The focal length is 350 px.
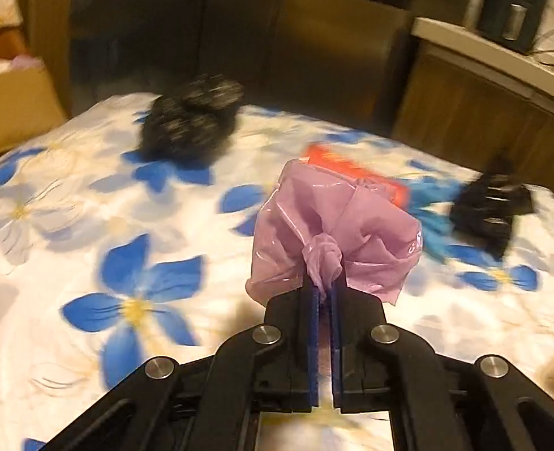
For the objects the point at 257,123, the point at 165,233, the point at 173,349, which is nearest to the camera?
the point at 173,349

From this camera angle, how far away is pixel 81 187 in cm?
26.7

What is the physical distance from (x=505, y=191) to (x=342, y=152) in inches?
7.66

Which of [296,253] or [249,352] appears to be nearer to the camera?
[249,352]

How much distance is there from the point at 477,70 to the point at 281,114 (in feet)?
1.864

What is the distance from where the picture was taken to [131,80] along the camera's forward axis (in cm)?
109.9

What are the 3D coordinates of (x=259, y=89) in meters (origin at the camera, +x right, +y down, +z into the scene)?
(-0.060, -0.408, 1.004)

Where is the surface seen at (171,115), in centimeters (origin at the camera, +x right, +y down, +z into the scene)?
(-10.1, -9.9, 30.6)

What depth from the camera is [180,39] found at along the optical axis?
1.128 meters

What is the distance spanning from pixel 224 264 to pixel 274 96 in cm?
85.1

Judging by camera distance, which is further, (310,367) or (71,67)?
(71,67)

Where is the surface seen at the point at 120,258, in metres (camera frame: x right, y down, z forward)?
(-0.107, 0.025, 0.222)

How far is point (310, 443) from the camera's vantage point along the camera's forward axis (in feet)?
0.513

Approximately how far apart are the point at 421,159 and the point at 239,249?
1.021 feet

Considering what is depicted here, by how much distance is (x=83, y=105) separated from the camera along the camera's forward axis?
1.008 meters

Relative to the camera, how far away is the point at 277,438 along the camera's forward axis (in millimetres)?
157

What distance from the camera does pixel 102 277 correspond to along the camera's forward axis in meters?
0.207

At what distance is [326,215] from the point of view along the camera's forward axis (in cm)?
12.3

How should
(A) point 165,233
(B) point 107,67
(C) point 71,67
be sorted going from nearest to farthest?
(A) point 165,233 < (C) point 71,67 < (B) point 107,67

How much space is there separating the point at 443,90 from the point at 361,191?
2.726 ft

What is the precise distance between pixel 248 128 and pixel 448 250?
26.7 cm

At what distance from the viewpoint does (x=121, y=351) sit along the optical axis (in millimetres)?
173

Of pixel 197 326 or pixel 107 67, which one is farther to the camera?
pixel 107 67
